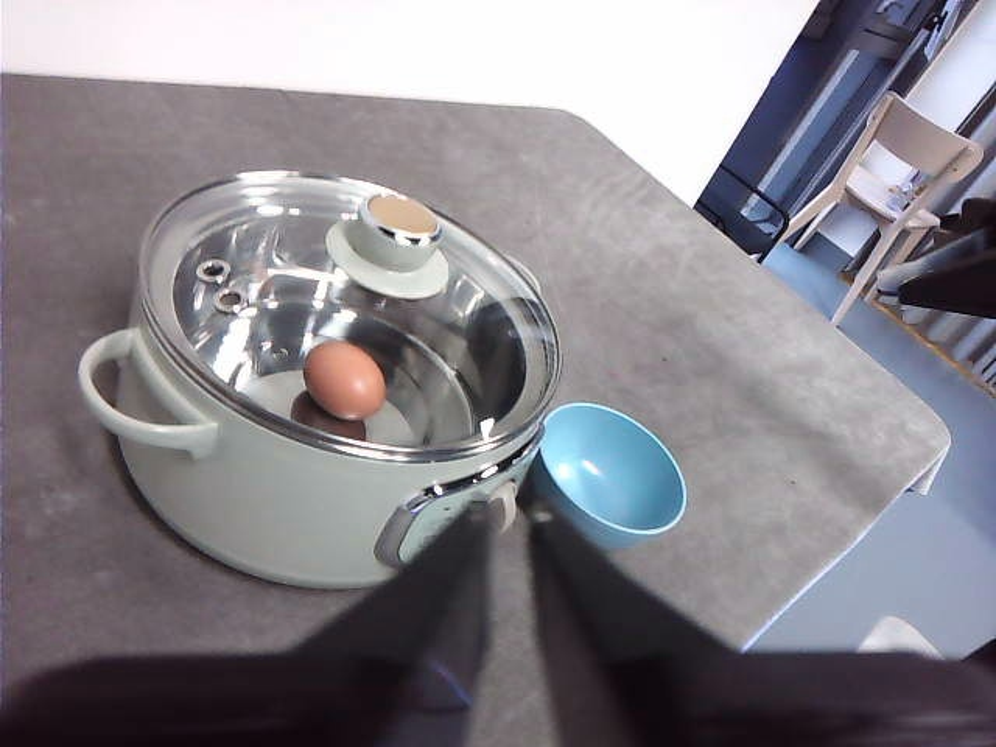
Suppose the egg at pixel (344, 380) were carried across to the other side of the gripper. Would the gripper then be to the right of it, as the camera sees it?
no
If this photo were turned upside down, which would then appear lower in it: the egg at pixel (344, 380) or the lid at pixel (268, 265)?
the lid
